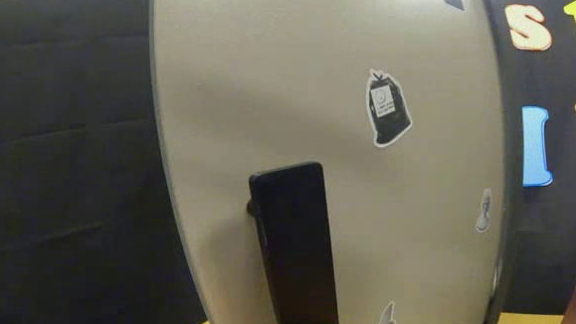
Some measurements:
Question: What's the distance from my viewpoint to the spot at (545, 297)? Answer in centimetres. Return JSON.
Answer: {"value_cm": 76.7}

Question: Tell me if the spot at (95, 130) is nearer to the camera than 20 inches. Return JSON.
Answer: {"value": false}

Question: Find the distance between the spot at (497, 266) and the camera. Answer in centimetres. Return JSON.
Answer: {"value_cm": 33.7}

